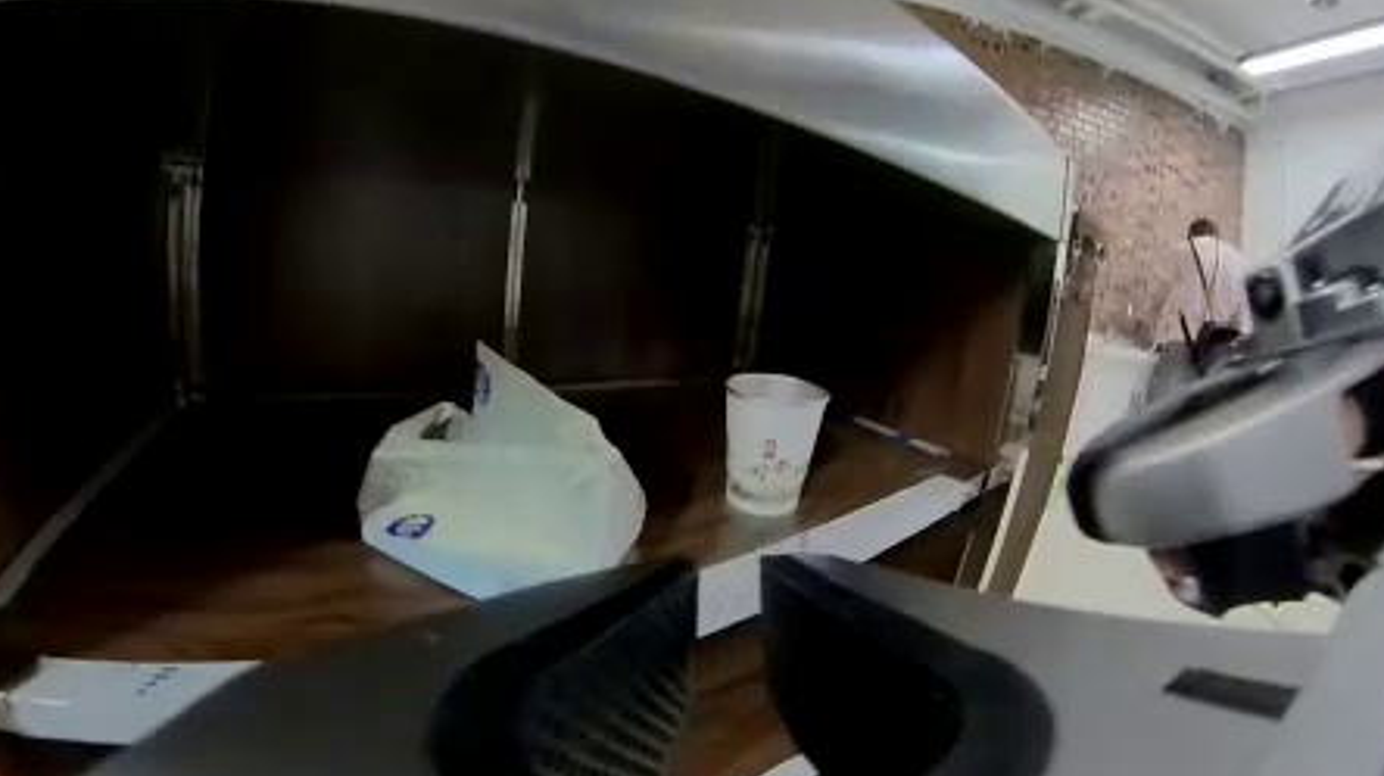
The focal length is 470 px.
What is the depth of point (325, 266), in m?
0.399
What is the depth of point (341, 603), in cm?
17.3
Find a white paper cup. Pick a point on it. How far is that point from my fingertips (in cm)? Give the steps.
Where the fingertips would meet: pixel (737, 549), depth ≈ 11.0 cm
White paper cup: pixel (774, 409), depth ≈ 29.8 cm
Forward = object depth − fingertip depth = 29.8 − 11.0 = 18.8 cm
Right of the fingertips ≈ 3.6 cm
Down from the fingertips ≈ -0.4 cm
Straight-line distance = √(forward² + right² + down²) = √(18.8² + 3.6² + (-0.4)²) = 19.1 cm
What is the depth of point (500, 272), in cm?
50.4
